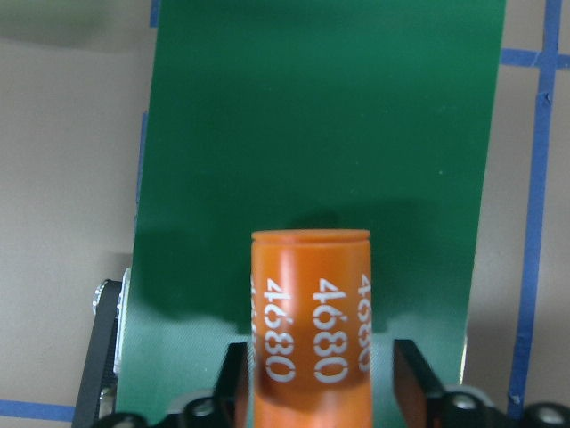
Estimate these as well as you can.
> Can you measure the spot at pixel x=156, y=346 to the spot at pixel x=395, y=74?
1. 9.9 inches
2. 6.1 inches
2.
> depth from camera for the spot at pixel x=525, y=176
1. 20.6 inches
2. 4.8 inches
3. 9.9 inches
3.
> Relative to the camera, is the spot at pixel x=11, y=275 nearer than the spot at pixel x=326, y=49?
1. No
2. Yes
1.
> What's the distance to the spot at pixel x=395, y=74 from the camera position?
1. 3.5 inches
2. 6.9 inches
2.
> Not the pixel distance, the real one: how far is the spot at pixel x=525, y=176 from the spot at pixel x=40, y=396?
1. 12.9 inches
2. 7.8 inches
1.
> whether the spot at pixel x=156, y=346 is farther from the viewer than the spot at pixel x=40, y=396
1. No
2. Yes
1.
> I want to know how far the spot at pixel x=316, y=67 is from the camera.
1. 3.6 inches
2. 7.0 inches
2.
> Estimate the true distance between the spot at pixel x=316, y=67 and the spot at pixel x=11, y=275.
1. 4.3 inches
2. 8.7 inches
3. 17.6 inches
4. 35.7 inches
2.
